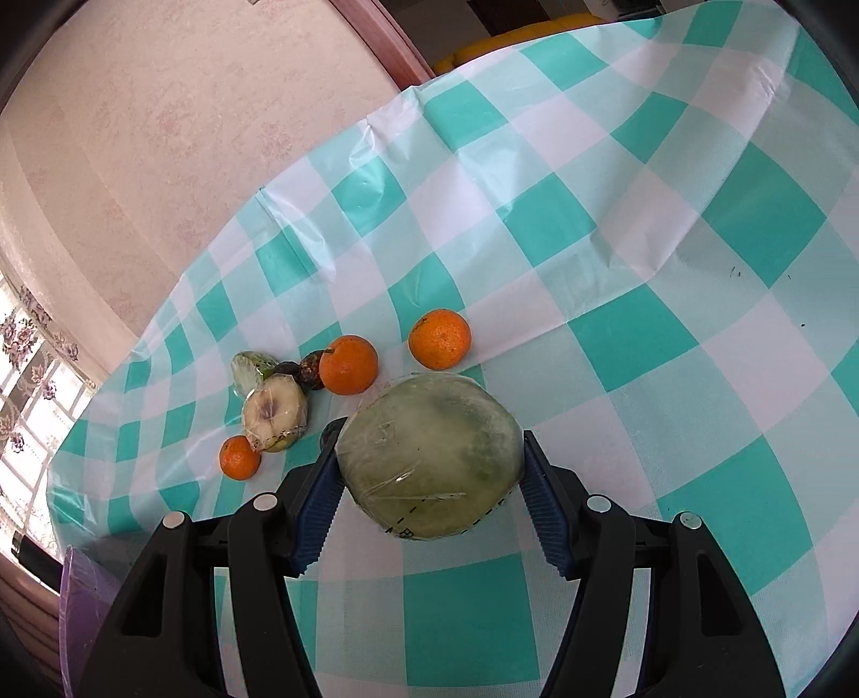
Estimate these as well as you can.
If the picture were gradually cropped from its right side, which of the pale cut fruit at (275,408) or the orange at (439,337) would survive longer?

the pale cut fruit

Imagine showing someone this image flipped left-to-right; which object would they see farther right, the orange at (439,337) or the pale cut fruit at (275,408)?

the pale cut fruit

